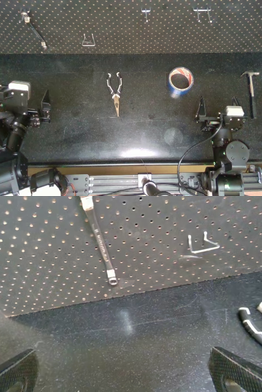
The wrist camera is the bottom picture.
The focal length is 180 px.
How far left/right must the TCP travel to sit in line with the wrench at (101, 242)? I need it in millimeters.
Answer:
Left by 48 mm.
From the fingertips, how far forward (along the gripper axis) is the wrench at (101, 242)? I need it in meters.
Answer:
0.245 m.
